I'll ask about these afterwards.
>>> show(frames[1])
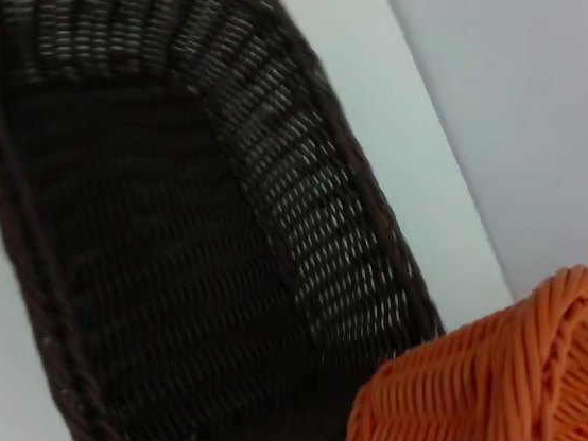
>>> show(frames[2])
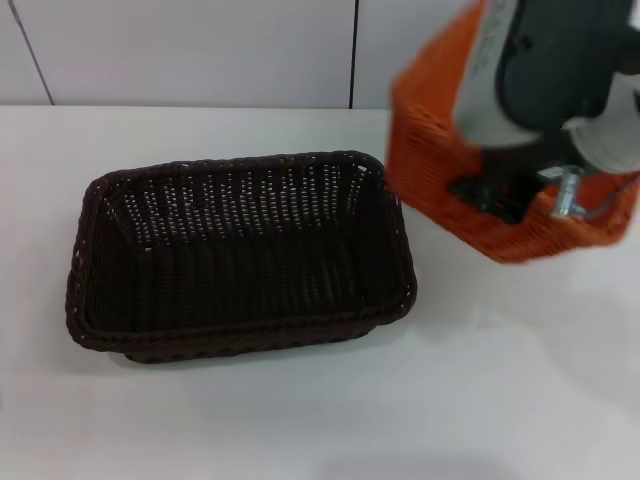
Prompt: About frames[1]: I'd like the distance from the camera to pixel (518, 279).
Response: 54.6 cm

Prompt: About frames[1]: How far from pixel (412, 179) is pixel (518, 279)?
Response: 12.4 cm

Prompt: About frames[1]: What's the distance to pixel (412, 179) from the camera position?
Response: 53.2 cm

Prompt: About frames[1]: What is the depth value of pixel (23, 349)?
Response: 32.5 cm

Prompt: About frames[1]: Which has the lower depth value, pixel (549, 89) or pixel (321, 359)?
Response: pixel (321, 359)

